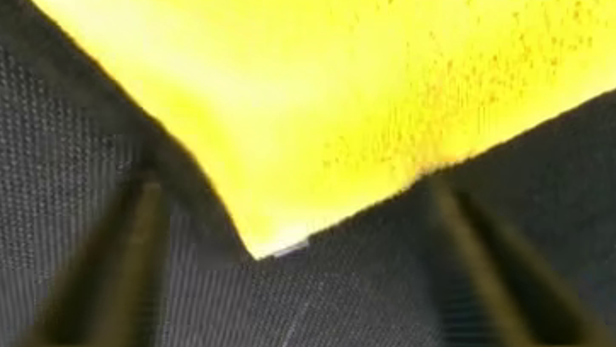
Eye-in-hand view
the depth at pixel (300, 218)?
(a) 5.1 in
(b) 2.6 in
(a)
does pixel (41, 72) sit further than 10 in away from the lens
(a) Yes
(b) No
(b)
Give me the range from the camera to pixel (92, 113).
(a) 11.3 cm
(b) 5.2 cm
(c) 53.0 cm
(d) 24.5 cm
(a)
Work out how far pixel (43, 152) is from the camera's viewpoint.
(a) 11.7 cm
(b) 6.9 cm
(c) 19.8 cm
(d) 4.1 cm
(a)
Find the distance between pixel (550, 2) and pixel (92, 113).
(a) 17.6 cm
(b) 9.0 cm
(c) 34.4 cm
(b)
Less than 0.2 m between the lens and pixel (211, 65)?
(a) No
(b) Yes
(b)
